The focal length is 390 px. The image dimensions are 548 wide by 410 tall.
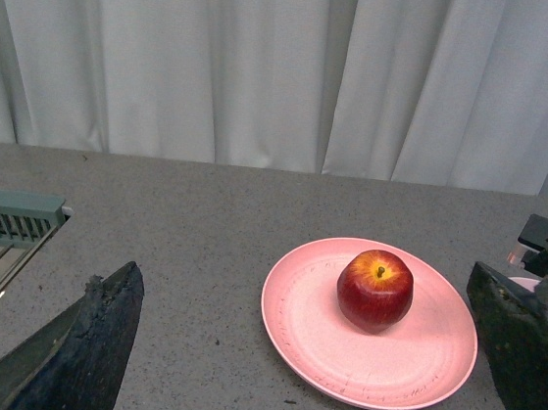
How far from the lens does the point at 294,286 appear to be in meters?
0.470

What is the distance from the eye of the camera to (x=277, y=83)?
2.111 ft

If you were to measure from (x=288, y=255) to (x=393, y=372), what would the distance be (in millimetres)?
173

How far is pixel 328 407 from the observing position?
358 mm

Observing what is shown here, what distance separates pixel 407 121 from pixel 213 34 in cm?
35.1

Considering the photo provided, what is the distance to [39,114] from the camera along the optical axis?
0.714m

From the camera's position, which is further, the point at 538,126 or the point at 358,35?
the point at 538,126

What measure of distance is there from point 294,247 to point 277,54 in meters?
0.306

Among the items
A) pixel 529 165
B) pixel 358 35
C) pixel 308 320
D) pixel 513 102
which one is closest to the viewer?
pixel 308 320

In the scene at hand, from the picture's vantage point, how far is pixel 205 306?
0.448 meters

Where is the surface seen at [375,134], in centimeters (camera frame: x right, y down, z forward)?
(17.7, -12.3, 68.2)

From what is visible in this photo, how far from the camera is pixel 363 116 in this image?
65.7 cm

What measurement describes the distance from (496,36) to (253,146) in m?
0.417

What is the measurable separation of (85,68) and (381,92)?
51.0 cm

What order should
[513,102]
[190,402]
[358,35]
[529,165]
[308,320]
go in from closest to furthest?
1. [190,402]
2. [308,320]
3. [358,35]
4. [513,102]
5. [529,165]

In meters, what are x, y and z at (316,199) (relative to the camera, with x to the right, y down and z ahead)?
(0.070, -0.010, 0.658)

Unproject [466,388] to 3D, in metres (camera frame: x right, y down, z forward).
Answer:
(0.187, 0.180, 0.383)

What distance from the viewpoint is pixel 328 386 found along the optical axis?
36.7 centimetres

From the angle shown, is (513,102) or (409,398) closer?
(409,398)

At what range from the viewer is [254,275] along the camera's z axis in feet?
1.628

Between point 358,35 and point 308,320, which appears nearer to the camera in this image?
point 308,320

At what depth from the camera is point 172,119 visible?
69.8cm

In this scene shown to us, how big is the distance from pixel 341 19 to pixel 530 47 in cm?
28.3
